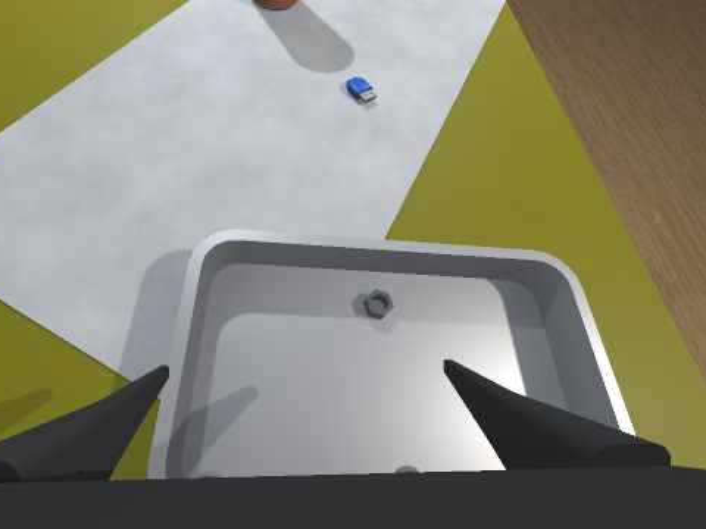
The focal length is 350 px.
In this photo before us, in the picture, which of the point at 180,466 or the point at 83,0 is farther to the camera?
the point at 83,0

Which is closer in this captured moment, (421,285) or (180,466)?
(180,466)

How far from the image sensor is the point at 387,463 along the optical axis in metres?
0.192

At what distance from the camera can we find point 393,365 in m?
0.217

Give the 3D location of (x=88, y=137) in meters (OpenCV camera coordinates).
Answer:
(-0.207, -0.100, 0.247)

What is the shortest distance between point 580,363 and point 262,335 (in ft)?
0.620

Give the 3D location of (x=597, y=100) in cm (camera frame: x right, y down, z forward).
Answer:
(105.9, -72.2, 168.3)

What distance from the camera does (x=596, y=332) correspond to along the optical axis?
222mm

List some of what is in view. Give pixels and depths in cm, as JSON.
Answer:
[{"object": "tray", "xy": [353, 375], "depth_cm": 20.9}, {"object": "plug", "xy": [361, 90], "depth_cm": 32.0}, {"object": "nut", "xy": [383, 300], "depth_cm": 23.2}]

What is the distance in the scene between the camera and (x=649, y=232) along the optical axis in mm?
1357

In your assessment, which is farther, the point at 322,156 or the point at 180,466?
the point at 322,156

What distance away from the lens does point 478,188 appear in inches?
12.07

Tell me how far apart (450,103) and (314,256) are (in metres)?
0.230

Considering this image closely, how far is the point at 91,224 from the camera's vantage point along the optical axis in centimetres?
21.7

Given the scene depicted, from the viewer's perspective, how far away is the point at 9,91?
252 millimetres

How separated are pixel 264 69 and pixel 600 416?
1.194 ft

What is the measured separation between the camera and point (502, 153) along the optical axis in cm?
33.3

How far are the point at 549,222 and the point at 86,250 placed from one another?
0.347 meters
